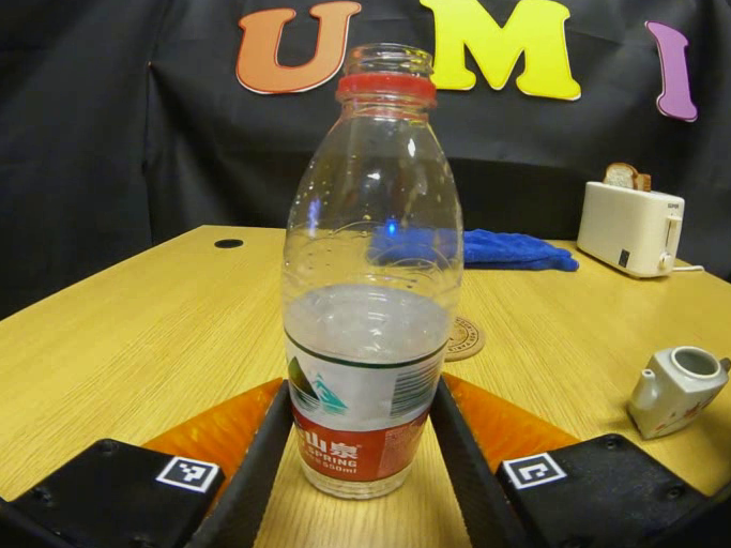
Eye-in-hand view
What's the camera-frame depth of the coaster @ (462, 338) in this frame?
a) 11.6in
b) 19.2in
a
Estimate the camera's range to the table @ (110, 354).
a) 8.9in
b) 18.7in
a
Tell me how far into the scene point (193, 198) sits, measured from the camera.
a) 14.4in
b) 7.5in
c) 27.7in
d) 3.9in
c
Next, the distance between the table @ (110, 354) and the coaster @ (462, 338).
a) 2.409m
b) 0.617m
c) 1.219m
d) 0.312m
d
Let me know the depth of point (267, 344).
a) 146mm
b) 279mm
b
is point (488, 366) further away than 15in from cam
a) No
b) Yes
a
